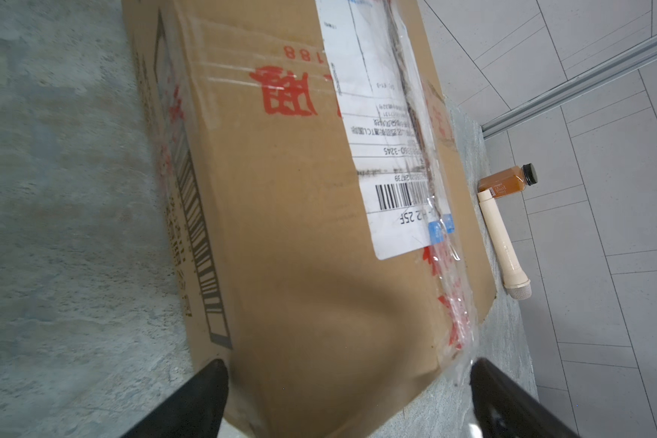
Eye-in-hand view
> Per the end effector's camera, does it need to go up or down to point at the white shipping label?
Nudge it up.
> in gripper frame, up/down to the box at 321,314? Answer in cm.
A correction of 2.5 cm up.
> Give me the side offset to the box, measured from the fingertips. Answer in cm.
Approximately 0.8 cm left.
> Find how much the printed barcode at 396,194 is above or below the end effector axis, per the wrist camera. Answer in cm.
Move 4.8 cm up.
